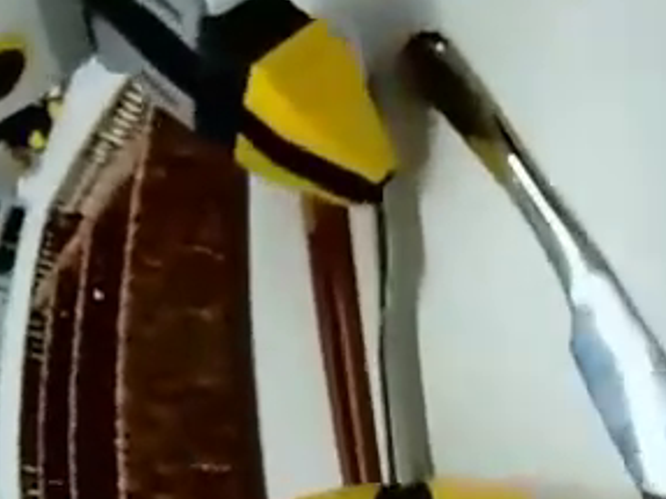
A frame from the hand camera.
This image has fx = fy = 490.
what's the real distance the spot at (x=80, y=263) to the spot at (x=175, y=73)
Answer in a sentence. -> My estimate is 7.3 inches.
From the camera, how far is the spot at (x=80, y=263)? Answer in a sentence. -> The depth is 11.3 inches.
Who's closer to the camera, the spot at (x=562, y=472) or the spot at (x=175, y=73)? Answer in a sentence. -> The spot at (x=562, y=472) is the nearer one.
